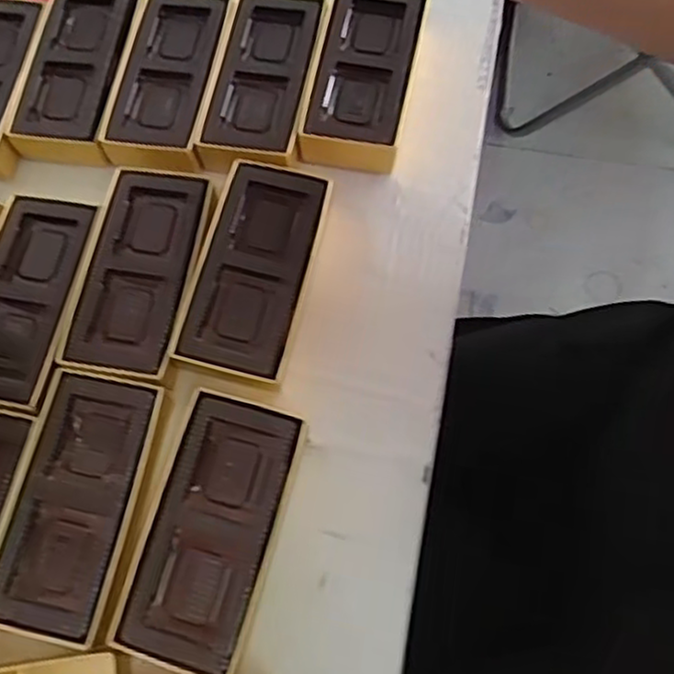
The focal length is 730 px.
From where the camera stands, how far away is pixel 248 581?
340mm

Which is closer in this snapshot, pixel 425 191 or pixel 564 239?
pixel 425 191

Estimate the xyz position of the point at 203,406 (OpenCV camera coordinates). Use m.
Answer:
(-0.065, 0.032, 0.358)

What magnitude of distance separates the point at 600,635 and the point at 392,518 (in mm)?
214

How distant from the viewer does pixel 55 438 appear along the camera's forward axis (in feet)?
1.173

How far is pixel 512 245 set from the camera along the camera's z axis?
3.827ft

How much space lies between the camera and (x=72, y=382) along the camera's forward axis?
1.188 ft

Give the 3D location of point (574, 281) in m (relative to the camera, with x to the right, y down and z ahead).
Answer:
(0.358, -0.090, 1.129)

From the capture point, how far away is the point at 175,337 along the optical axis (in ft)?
1.204

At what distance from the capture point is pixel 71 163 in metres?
0.433

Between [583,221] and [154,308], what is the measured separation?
949mm

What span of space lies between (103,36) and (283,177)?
164 mm

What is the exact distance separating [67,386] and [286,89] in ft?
0.688

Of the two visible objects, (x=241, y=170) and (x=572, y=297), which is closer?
(x=241, y=170)

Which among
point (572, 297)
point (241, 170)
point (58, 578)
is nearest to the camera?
point (58, 578)

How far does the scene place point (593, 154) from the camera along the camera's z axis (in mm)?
1207

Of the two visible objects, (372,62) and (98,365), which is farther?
(372,62)

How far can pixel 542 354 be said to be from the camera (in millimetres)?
582

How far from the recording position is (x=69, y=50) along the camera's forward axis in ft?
1.386

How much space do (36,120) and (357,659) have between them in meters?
0.335

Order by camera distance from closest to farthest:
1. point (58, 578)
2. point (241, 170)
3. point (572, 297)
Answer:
point (58, 578) → point (241, 170) → point (572, 297)

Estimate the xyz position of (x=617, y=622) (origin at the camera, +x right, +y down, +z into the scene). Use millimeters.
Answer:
(173, 173, 498)

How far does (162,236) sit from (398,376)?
14.7 cm
